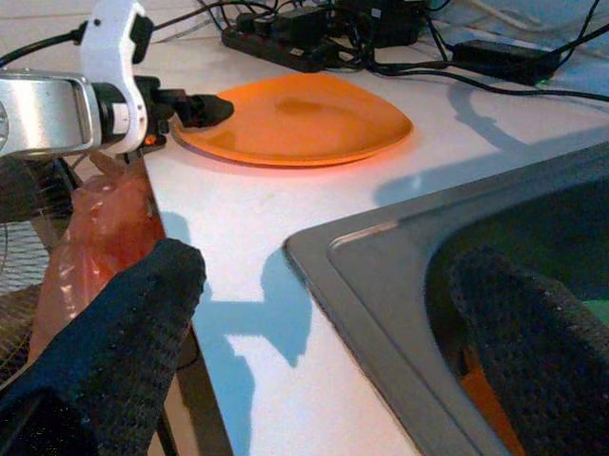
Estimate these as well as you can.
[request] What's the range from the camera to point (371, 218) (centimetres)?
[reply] 27.0
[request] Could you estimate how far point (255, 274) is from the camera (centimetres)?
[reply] 23.3
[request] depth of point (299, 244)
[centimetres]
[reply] 24.8
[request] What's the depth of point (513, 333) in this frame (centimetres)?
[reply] 7.8
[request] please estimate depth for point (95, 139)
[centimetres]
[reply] 27.3
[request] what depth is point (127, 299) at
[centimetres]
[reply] 6.9
